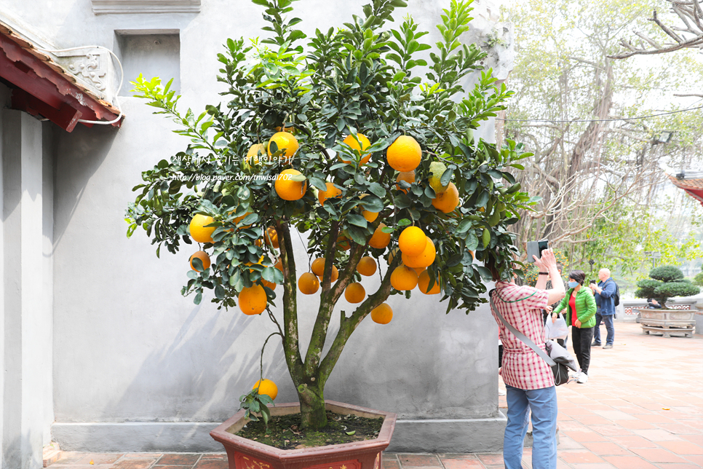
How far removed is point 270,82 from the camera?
7.09 ft

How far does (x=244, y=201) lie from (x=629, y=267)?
55.3ft

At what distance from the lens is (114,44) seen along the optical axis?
4.11 metres

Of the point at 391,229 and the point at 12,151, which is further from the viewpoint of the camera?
the point at 12,151

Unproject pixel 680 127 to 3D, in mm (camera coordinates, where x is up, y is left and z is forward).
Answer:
(3397, -10400, 14352)

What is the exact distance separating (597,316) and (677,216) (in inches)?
475

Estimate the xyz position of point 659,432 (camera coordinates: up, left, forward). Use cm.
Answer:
(-198, -308, 453)

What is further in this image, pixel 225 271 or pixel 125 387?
pixel 125 387

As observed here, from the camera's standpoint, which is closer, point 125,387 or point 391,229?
point 391,229

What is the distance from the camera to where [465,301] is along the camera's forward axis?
9.03ft

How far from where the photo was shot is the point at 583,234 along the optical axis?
14.4m

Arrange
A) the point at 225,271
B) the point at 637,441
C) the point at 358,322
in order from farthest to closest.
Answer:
the point at 637,441 → the point at 358,322 → the point at 225,271

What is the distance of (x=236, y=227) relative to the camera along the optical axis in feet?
6.77

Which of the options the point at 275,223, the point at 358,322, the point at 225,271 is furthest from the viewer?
the point at 358,322

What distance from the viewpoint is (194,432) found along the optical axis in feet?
13.0

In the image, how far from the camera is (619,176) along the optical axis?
14500mm

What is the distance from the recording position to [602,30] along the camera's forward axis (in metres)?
15.4

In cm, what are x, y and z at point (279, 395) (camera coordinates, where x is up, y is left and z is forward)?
(-144, 64, 405)

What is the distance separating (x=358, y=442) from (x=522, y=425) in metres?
1.19

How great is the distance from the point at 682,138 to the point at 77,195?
16.7 m

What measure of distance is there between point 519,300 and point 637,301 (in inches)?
710

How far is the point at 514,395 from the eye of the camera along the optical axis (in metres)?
3.04

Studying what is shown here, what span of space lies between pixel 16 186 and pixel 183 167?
1996 mm
